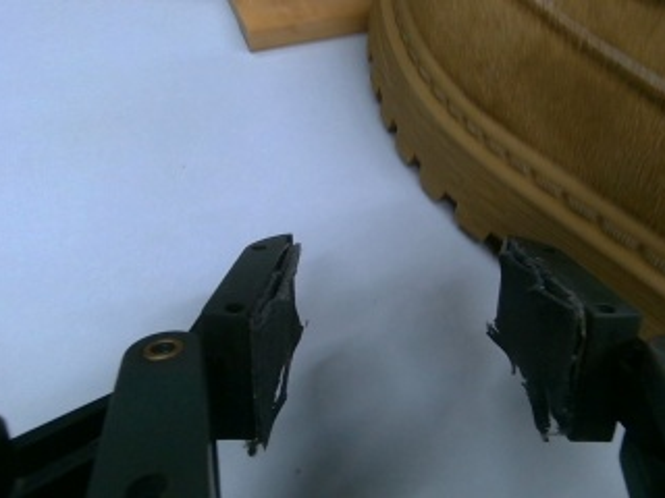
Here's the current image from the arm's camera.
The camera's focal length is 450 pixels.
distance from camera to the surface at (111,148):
16.9 centimetres.
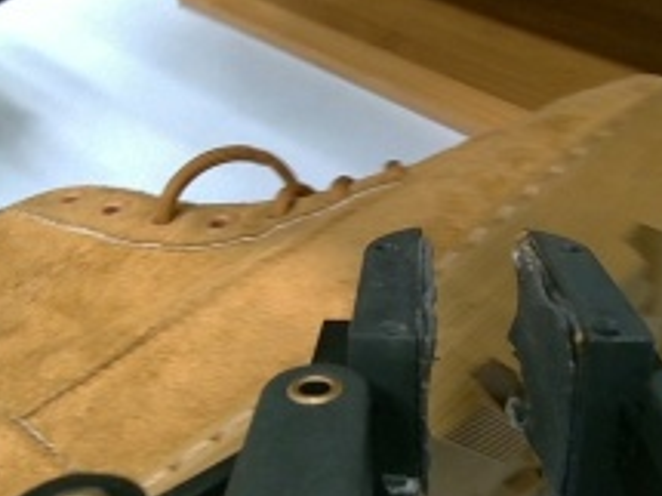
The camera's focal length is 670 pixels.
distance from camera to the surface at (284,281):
14.9 centimetres.
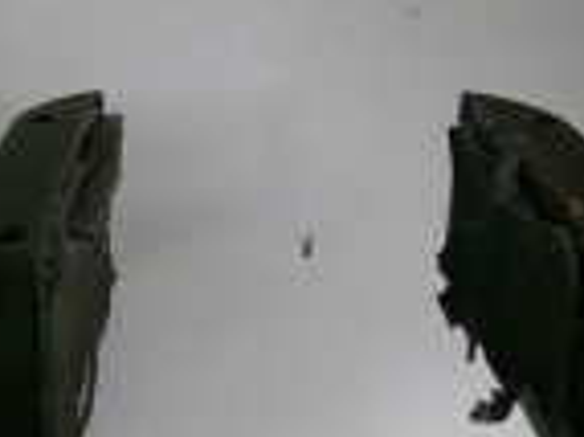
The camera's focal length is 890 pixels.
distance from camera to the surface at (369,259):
18.7 centimetres.
